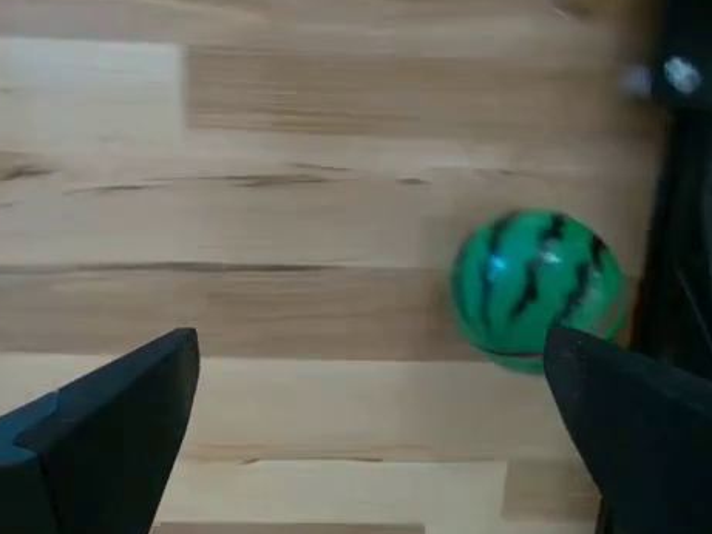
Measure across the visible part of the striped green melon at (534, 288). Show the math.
Physical size: about 5.9 cm
Edges: (460, 326), (610, 250)
Apparent size = sqrt((610 - 460)^2 + (326 - 250)^2) = 168 px
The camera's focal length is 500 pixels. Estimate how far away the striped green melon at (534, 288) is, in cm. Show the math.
Depth = focal length * physical size / apparent size = 500 * 5.9 / 168 = 17.6 cm
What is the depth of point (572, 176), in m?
0.218
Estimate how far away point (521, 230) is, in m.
0.177
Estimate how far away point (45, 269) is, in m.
0.216
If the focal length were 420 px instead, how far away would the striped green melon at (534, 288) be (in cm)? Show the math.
Depth = focal length * physical size / apparent size = 420 * 5.9 / 168 = 14.8 cm
